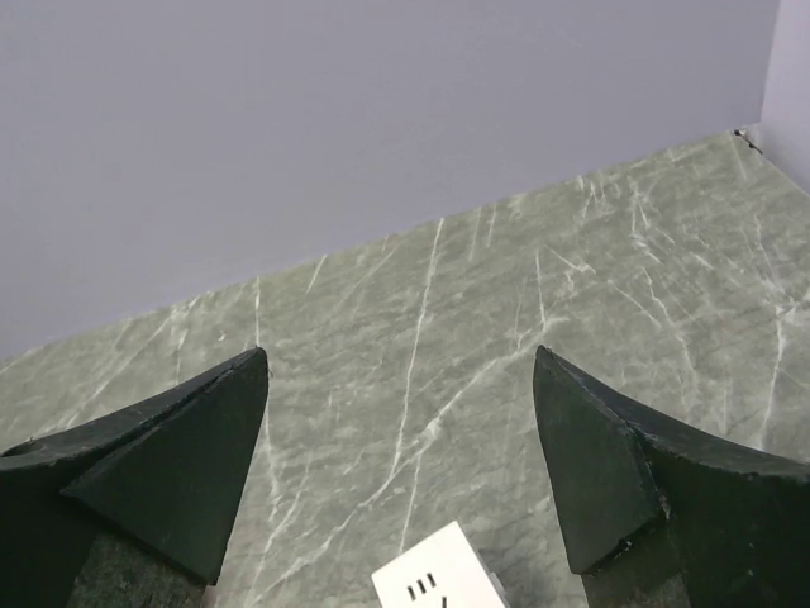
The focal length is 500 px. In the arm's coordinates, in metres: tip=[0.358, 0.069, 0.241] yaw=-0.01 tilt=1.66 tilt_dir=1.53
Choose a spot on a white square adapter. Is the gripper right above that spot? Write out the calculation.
White square adapter: pixel (439, 573)
Spot straight below the gripper: (532, 585)
Offset right in the picture ≈ -0.041 m
Offset up in the picture ≈ -0.006 m, ignoring height (the point only appears above the landing spot because of the viewpoint)
Picture right, in the arm's axes = (cos(yaw), sin(yaw)) = (cos(-0.01), sin(-0.01)) = (1.000, -0.010)
Picture up, in the arm's axes = (-sin(yaw), cos(yaw)) = (0.010, 1.000)
Move = offset right * picture right + offset up * picture up = -0.041 * (1.000, -0.010) + (-0.006) * (0.010, 1.000) = (-0.041, -0.006) m
New position = tip + move = (0.358, 0.069) + (-0.041, -0.006) = (0.317, 0.063) m
Distance to move = sqrt((-0.041)^2 + (-0.006)^2) = 0.041 m
Lined up (within 0.02 m)? 0.041 >= 0.02, so no
